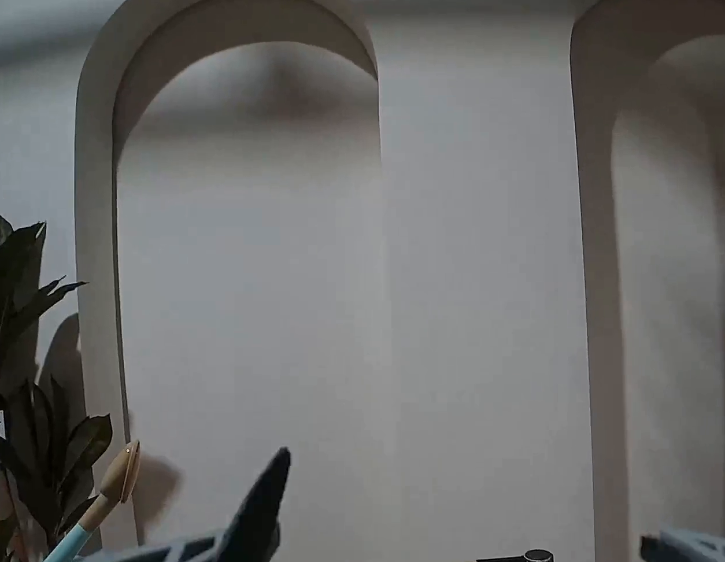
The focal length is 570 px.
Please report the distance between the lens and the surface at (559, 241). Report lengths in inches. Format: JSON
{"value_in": 54.7}
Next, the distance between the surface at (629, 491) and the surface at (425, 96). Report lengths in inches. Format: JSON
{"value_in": 48.5}
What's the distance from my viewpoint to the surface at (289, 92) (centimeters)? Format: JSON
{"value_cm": 170.5}
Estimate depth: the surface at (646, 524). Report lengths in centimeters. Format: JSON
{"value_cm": 145.1}
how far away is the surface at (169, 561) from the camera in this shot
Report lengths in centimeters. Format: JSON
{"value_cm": 8.5}
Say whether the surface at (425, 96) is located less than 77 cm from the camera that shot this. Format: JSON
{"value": false}
